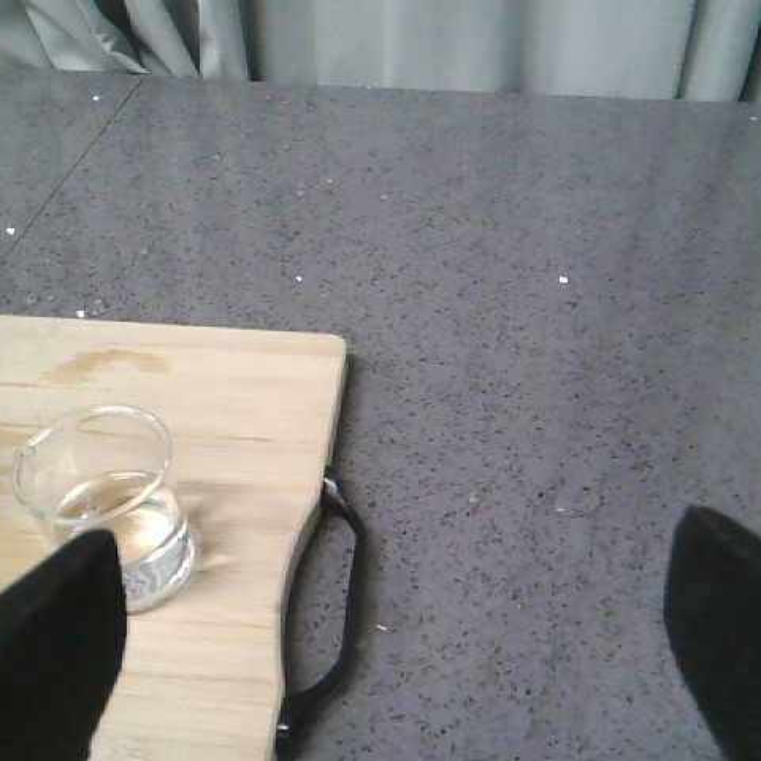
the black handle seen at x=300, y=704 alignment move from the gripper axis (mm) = left by 32; down by 125
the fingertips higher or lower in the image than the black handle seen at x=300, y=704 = higher
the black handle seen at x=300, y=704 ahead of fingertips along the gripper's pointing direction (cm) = 10.4
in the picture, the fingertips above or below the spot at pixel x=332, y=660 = above
